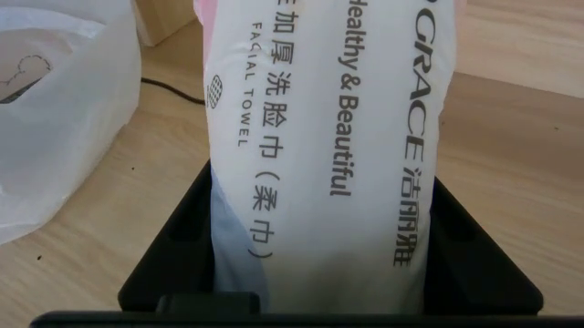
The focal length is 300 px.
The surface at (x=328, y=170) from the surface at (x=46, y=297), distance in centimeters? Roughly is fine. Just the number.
26
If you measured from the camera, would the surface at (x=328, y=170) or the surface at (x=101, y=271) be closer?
surface at (x=328, y=170)
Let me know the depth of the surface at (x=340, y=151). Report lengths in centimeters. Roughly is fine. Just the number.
8
